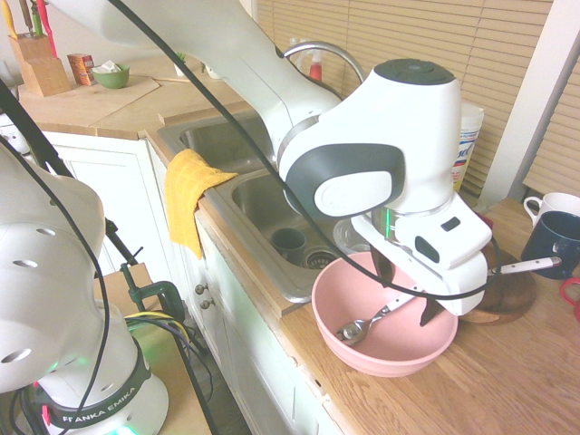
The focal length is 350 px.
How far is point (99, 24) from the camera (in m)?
0.215
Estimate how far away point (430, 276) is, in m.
0.395
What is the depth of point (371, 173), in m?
0.296
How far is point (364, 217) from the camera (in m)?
0.479
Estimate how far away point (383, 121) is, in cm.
29.4
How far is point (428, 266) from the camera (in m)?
0.396
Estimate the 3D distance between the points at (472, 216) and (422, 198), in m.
0.061
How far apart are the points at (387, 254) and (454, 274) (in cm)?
12.0
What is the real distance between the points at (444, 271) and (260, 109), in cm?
25.5
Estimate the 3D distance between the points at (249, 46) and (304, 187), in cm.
14.6
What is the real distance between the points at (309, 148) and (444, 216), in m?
0.163
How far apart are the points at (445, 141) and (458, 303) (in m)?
0.170
